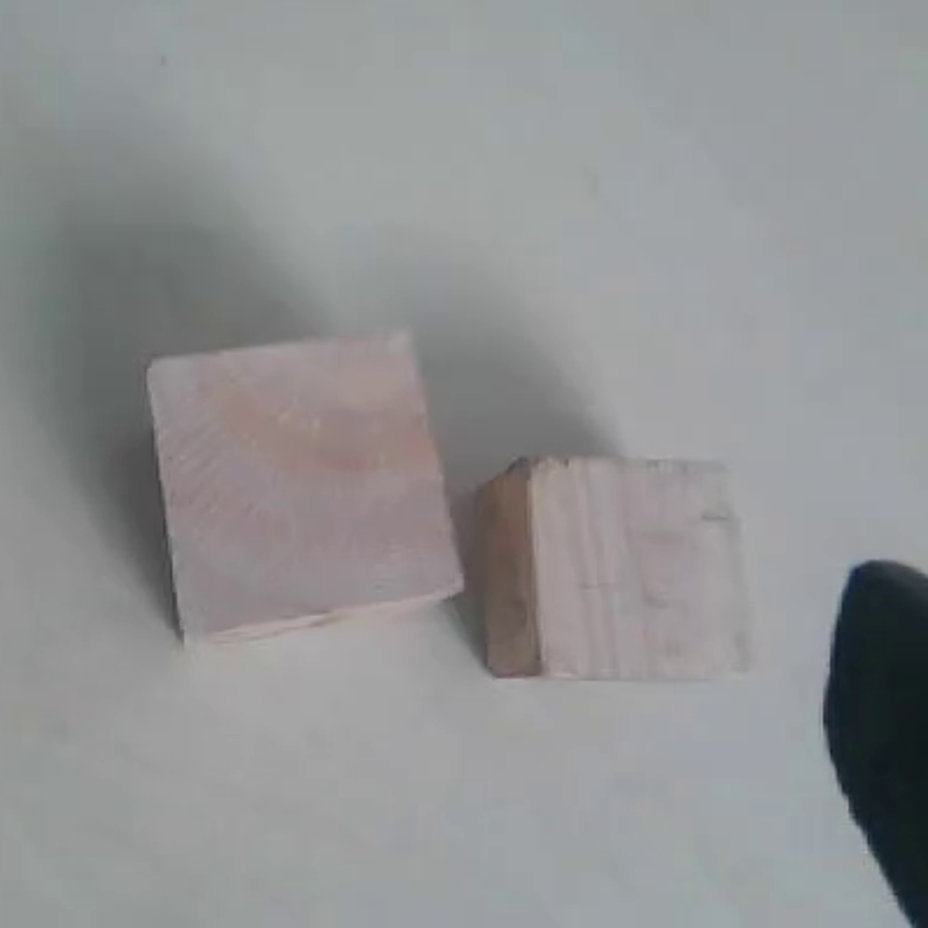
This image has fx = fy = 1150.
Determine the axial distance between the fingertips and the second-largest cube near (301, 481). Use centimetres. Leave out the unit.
11.8
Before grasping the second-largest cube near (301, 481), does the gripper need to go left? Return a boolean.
True
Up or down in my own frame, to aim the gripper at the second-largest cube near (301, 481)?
down
